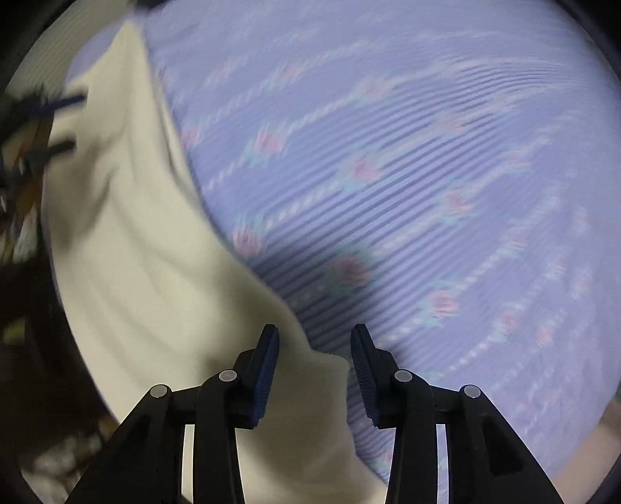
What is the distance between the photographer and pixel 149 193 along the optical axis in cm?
14.8

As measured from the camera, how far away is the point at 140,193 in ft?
0.48
